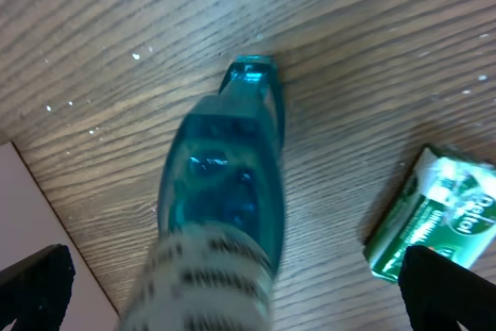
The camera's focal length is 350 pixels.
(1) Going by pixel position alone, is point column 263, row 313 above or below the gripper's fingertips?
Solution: Point column 263, row 313 appears below the gripper's fingertips in the photo.
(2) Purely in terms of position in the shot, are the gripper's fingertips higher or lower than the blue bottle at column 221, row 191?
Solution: In the shot, the gripper's fingertips appear lower than the blue bottle at column 221, row 191.
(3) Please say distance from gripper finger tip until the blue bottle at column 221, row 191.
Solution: Estimated at 23 mm.
